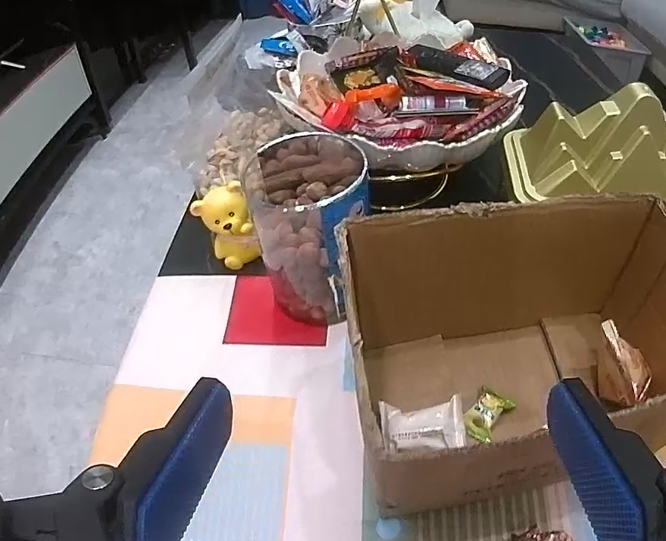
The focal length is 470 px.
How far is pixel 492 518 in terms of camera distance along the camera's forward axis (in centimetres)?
28.5

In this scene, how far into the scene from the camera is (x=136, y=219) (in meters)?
1.214

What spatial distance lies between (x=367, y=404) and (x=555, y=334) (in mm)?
236

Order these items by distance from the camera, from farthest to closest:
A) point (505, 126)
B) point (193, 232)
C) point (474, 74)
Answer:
point (193, 232) > point (474, 74) > point (505, 126)

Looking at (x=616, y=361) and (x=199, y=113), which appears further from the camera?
(x=199, y=113)

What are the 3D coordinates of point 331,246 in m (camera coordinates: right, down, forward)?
(-0.001, -0.018, 0.345)

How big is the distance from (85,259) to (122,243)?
115 millimetres

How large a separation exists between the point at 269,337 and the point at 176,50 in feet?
7.276

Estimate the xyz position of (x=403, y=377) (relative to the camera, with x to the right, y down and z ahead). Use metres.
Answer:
(0.054, 0.085, 0.357)

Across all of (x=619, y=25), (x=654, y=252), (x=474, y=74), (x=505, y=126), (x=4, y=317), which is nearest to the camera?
(x=654, y=252)

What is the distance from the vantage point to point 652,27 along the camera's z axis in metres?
1.152

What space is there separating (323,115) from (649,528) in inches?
17.60

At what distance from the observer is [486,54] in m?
0.500

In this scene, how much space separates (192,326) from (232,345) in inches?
1.94

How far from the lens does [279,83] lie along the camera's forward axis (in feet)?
1.651

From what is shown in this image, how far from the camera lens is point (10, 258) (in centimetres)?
117.5

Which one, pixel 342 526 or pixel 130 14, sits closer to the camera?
pixel 342 526

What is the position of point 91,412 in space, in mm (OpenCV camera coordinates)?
(-499, 287, 830)

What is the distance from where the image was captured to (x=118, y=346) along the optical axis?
0.936 m

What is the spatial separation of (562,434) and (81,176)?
1.647m

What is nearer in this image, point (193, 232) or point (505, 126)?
point (505, 126)

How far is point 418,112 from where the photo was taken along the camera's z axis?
43.2cm

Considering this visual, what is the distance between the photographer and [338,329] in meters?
0.412
